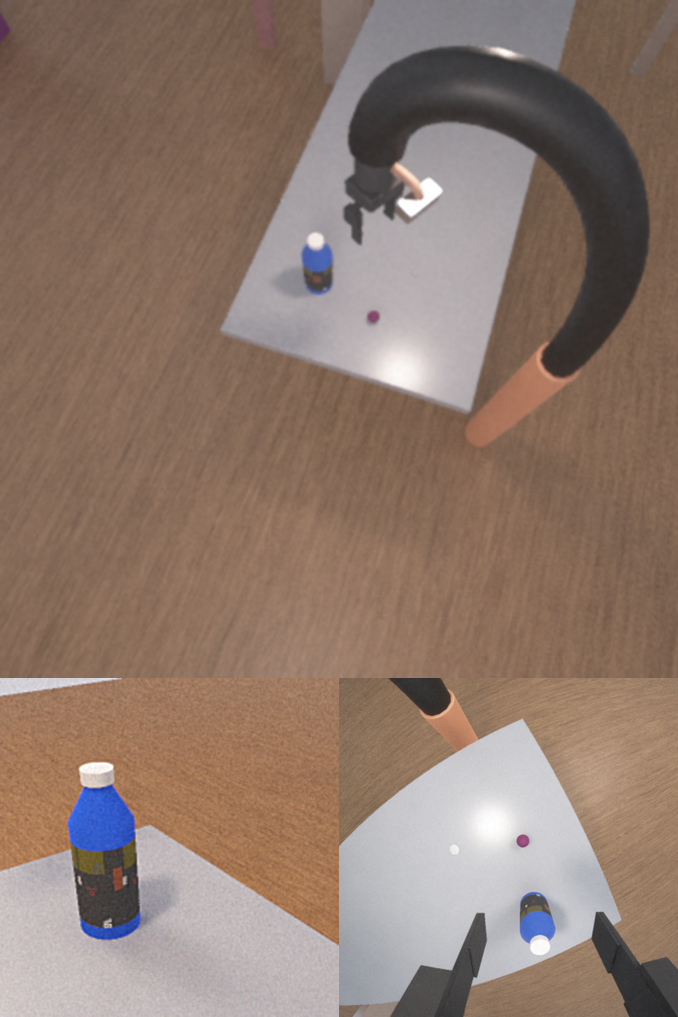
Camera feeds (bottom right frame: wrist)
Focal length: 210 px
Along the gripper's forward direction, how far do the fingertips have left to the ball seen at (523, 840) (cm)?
29.9 centimetres.
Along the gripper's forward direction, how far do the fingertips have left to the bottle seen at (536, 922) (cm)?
18.9 centimetres.
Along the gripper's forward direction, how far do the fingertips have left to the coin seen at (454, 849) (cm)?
32.0 centimetres.
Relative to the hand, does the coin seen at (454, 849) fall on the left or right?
Left.
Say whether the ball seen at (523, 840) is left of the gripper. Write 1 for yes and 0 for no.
1
